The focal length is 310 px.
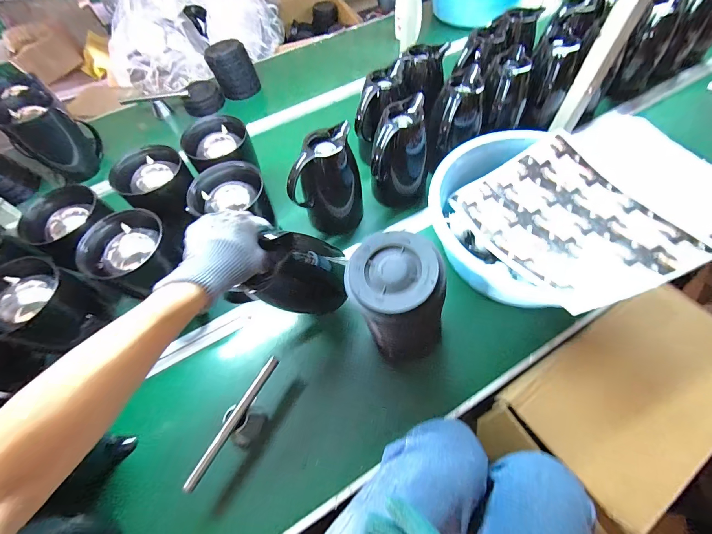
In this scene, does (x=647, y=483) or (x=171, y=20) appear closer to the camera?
(x=647, y=483)

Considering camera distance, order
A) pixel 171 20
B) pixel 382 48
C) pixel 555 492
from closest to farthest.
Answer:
pixel 555 492 → pixel 382 48 → pixel 171 20

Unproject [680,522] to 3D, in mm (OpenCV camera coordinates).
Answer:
(708, 557, 679)

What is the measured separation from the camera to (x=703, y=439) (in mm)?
431

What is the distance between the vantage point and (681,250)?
47.3 centimetres

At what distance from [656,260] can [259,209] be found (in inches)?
25.57

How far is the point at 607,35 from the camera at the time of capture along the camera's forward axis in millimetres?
533

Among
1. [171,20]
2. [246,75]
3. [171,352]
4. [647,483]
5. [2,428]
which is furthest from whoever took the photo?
[171,20]

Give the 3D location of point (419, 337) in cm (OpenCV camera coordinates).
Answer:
(11.3, 12.4, 55.2)

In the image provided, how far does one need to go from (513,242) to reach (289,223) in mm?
472

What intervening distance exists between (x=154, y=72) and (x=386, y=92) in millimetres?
1291

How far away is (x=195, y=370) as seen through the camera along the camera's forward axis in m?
0.569

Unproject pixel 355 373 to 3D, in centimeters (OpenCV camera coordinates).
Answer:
(-0.1, 18.8, 55.2)

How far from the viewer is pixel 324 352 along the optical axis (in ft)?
1.886

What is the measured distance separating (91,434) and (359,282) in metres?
0.285

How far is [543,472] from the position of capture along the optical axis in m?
0.347

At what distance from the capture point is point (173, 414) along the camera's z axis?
1.759 feet

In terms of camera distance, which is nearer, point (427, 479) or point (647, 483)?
point (427, 479)

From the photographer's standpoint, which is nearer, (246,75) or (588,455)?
(588,455)

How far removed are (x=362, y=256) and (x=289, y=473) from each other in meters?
0.361

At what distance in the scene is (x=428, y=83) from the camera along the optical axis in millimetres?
708

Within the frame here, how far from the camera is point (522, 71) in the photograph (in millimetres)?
665

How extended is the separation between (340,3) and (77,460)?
2.069 m
